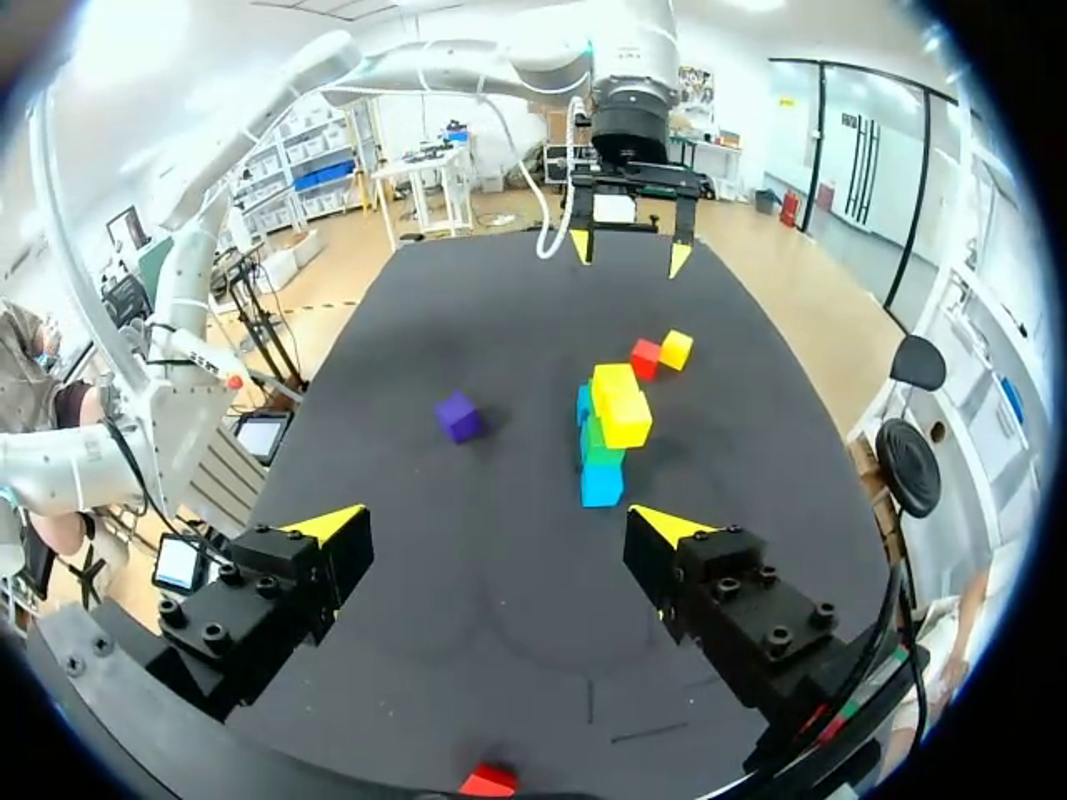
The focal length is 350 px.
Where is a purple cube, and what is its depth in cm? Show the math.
Location: (460, 420)
Edges: (447, 401), (474, 437)
Apparent size = √((474 − 447)² + (437 − 401)²) = 45 px
Real size ≈ 4.4 cm
Distance = focal length × real size ÷ apparent size = 350 × 4.4 ÷ 45 = 34.2 cm
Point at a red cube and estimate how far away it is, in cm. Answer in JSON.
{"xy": [646, 350], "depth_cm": 37.2}
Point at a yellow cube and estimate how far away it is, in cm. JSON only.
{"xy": [627, 415], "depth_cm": 23.5}
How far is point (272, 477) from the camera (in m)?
0.318
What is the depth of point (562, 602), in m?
0.227
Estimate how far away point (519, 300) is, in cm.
50.8
